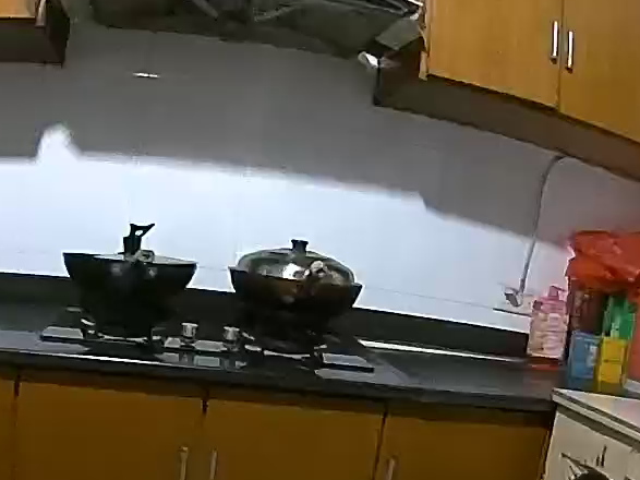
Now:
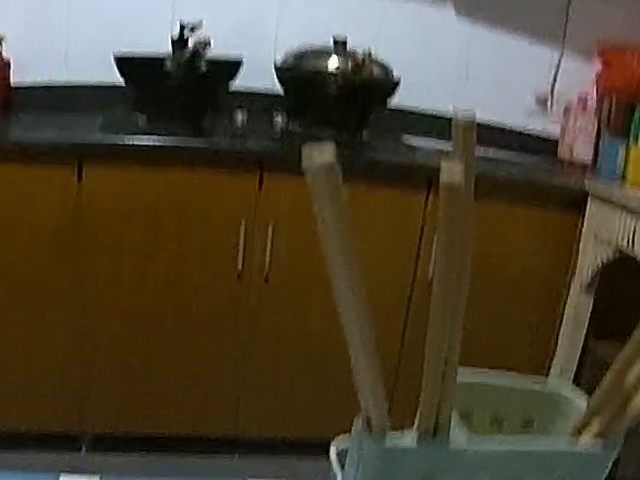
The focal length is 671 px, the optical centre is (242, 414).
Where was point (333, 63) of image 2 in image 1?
[288, 271]
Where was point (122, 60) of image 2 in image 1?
[71, 258]
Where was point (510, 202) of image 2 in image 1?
[472, 421]
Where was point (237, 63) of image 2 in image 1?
[189, 267]
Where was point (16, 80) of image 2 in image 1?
out of view
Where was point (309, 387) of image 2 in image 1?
out of view
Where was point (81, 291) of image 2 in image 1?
out of view
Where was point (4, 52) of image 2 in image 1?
out of view
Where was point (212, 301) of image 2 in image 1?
out of view
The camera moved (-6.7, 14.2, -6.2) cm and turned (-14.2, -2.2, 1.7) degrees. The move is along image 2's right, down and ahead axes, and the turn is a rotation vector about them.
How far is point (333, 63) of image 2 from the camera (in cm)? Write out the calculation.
In image 1: (288, 271)
Lens distortion: too large to triangulate
Depth by eye ≈ 142.5 cm
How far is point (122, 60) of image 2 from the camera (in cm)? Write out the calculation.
In image 1: (71, 258)
Lens distortion: too large to triangulate
Depth by eye ≈ 141.0 cm
